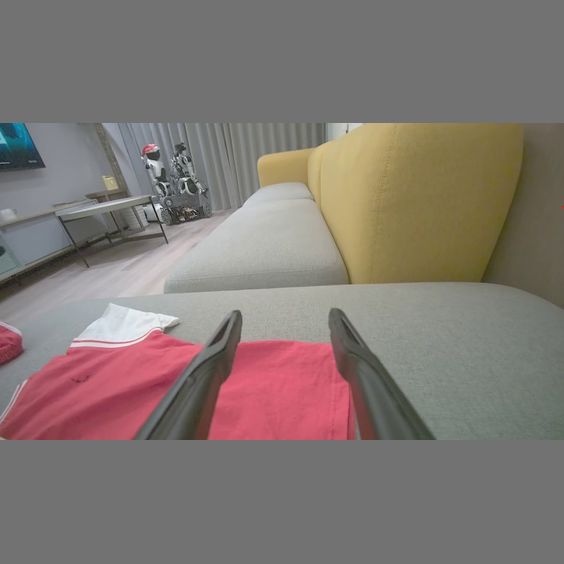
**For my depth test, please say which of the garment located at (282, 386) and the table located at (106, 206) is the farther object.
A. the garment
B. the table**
B

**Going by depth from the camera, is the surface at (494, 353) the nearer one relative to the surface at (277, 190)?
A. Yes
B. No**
A

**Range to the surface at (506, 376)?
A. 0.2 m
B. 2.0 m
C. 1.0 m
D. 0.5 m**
A

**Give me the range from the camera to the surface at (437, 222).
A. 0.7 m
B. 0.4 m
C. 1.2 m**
B

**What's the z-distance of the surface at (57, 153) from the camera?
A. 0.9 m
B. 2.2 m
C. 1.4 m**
B

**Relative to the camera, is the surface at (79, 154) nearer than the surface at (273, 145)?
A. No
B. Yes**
B

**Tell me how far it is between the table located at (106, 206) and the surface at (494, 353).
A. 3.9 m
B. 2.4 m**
B

